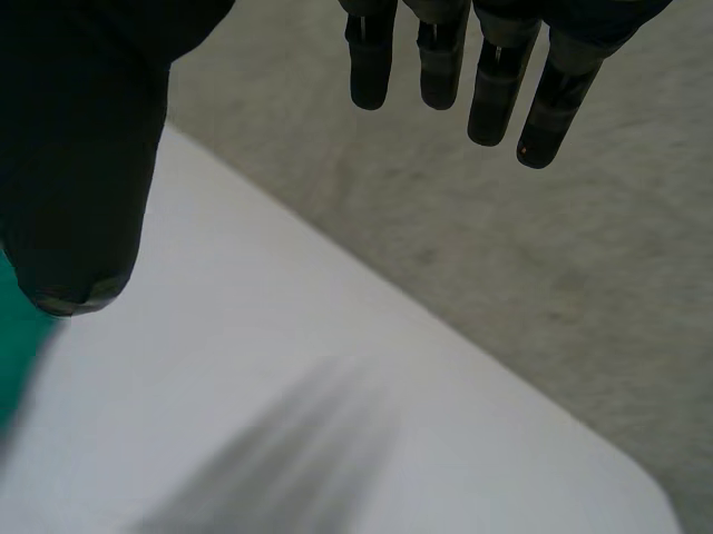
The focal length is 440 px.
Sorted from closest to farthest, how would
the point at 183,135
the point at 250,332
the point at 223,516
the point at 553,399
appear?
the point at 223,516, the point at 250,332, the point at 553,399, the point at 183,135

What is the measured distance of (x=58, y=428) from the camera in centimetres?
25.2

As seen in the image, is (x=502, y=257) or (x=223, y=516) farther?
(x=502, y=257)

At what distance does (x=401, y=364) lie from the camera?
50.8 centimetres

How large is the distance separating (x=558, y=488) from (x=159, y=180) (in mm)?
604

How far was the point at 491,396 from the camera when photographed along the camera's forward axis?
554 millimetres

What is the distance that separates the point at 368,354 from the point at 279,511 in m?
0.23

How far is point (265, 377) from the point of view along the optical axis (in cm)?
37.1

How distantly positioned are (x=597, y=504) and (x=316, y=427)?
33.7 centimetres

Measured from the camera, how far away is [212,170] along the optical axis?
724 mm

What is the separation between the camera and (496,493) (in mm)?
398

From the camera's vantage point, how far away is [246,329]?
0.41m

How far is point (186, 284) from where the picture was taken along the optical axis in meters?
0.42

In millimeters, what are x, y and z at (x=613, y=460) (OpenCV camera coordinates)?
(347, 262, 578)

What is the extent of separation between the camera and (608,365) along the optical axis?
0.60 meters

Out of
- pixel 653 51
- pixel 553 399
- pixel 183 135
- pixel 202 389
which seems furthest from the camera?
pixel 183 135

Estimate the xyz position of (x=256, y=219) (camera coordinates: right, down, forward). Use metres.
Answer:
(-0.141, -0.064, 0.646)

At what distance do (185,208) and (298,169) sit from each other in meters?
0.23

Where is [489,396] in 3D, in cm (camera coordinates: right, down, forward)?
(17.2, 16.8, 55.1)

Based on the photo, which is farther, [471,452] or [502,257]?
[502,257]

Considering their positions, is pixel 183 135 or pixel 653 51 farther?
pixel 183 135

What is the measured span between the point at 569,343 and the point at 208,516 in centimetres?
53.5

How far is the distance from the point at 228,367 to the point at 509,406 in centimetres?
37.5
